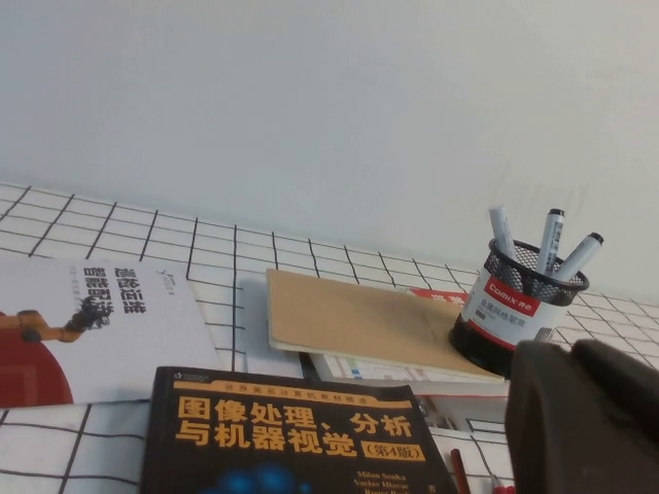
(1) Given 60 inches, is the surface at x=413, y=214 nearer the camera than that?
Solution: yep
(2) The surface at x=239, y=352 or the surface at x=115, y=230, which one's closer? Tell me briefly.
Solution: Looks like the surface at x=239, y=352.
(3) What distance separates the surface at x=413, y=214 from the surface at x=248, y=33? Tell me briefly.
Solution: Roughly 11.6 inches in a straight line.
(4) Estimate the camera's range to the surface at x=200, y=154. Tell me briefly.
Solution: About 28.3 inches from the camera.
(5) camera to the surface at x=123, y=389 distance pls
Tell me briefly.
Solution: Its depth is about 17.2 inches.
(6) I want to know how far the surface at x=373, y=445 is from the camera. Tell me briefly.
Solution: The camera is 15.8 inches from the surface at x=373, y=445.
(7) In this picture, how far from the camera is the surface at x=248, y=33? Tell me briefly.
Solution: The depth is 26.1 inches.
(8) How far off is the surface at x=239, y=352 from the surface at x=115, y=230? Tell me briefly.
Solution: approx 9.4 inches
